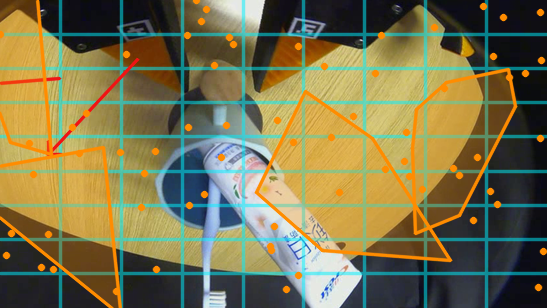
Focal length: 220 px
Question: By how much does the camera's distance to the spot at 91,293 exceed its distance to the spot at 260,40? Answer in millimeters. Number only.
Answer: 50

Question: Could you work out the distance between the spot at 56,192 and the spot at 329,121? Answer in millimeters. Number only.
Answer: 378

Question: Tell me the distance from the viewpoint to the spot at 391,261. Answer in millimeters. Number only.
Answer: 543

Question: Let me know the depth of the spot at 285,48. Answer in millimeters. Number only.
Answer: 92

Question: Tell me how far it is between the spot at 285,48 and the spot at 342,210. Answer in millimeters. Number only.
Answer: 307

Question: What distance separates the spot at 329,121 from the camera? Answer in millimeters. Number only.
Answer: 228

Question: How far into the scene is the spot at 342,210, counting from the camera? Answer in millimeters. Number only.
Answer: 329

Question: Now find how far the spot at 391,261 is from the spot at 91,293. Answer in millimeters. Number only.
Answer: 813

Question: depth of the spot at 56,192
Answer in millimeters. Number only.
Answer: 167

